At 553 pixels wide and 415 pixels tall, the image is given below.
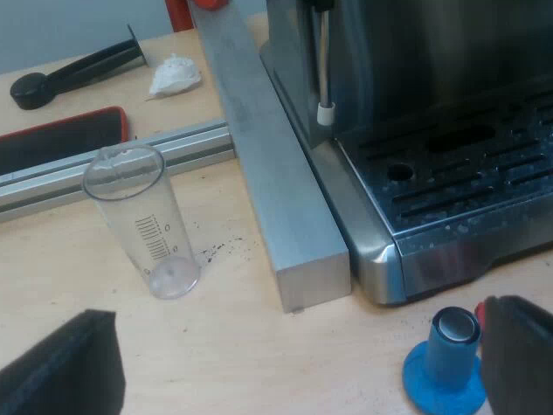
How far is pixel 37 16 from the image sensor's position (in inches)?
28.53

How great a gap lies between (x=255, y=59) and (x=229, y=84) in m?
0.046

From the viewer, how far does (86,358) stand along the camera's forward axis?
10.2 centimetres

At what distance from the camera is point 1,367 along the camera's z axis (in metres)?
0.384

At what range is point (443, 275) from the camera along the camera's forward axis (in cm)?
35.8

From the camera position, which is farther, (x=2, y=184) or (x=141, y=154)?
(x=2, y=184)

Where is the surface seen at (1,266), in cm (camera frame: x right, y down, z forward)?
(-23.3, 5.1, 45.4)

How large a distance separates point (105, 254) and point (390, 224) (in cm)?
24.1

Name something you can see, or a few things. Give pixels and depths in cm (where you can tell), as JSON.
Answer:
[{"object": "wooden table", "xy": [240, 348], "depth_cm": 36.7}, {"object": "espresso machine", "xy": [432, 155], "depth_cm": 39.5}, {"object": "measuring glass", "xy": [140, 221]}, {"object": "dark handle", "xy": [73, 72], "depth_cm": 62.7}]

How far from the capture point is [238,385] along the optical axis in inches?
13.72

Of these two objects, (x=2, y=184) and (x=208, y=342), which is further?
(x=2, y=184)

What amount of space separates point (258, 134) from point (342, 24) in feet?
0.404

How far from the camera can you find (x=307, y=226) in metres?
0.370

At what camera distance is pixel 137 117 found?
580 mm

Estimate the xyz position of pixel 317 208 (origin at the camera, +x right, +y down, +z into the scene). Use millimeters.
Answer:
(30, 1, 381)

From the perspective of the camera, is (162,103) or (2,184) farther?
(162,103)

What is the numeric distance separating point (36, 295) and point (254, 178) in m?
0.198

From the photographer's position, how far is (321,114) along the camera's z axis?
0.393 metres
